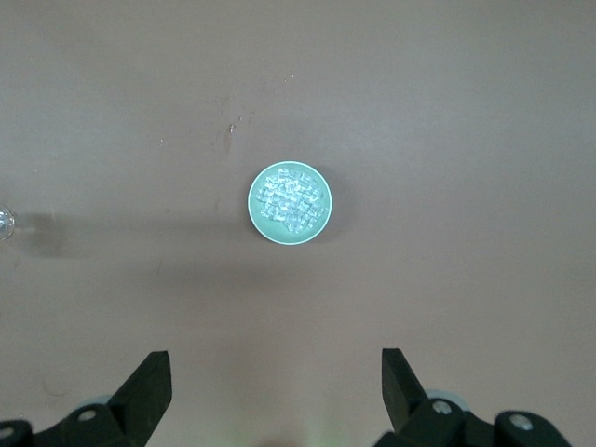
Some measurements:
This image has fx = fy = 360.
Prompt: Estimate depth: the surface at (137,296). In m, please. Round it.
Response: 0.67 m.

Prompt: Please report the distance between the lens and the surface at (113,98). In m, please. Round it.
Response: 0.61 m.

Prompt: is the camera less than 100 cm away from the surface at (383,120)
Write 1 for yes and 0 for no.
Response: 1

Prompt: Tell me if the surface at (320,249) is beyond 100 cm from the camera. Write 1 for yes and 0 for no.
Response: 0

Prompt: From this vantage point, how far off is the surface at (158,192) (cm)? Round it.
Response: 63 cm.

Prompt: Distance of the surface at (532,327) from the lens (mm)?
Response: 656 mm.

